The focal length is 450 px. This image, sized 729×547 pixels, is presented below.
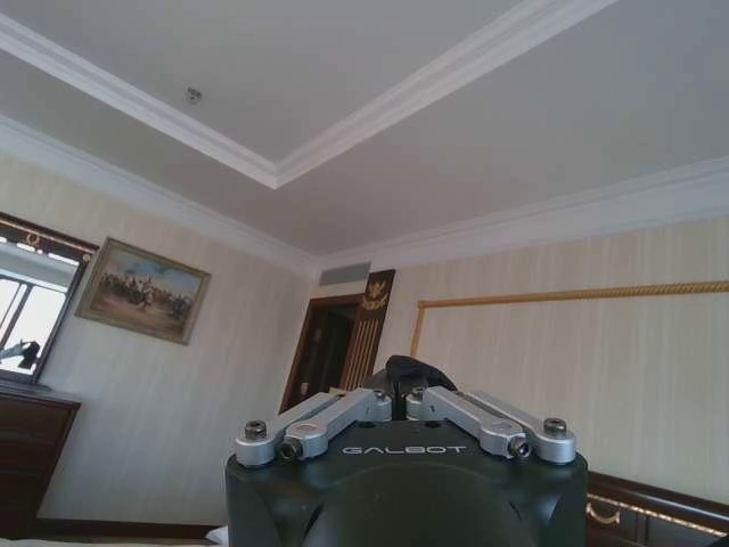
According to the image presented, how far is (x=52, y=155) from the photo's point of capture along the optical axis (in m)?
3.076

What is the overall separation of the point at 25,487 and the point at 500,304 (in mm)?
2820

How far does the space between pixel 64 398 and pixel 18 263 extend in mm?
947

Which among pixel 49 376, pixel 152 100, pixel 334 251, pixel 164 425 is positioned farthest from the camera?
pixel 334 251

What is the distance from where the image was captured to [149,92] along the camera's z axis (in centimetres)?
247.8

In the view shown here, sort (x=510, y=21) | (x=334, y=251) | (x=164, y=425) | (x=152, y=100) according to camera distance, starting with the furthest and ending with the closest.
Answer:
(x=334, y=251) > (x=164, y=425) > (x=152, y=100) > (x=510, y=21)

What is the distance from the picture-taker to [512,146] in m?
2.046

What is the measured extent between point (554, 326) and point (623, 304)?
332mm

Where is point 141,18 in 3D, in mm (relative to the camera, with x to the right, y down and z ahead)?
(-975, -1139, 1945)

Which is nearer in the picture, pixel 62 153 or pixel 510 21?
pixel 510 21

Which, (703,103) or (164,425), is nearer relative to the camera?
(703,103)

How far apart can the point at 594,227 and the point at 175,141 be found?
7.876ft

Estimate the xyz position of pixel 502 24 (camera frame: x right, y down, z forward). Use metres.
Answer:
(0.484, -0.898, 1.568)

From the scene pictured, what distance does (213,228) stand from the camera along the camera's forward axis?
3.721 metres

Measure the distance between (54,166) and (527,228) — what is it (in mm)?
3150

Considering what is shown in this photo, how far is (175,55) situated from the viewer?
6.973ft

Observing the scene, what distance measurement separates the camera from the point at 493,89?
1.740m

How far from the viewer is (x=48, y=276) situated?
117.14 inches

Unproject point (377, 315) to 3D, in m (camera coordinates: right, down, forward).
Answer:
(0.088, 0.257, 3.270)

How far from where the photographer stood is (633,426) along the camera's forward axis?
1.755 metres

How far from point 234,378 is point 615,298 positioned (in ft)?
9.519

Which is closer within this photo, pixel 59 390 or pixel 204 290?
pixel 59 390

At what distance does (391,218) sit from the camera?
121.19 inches
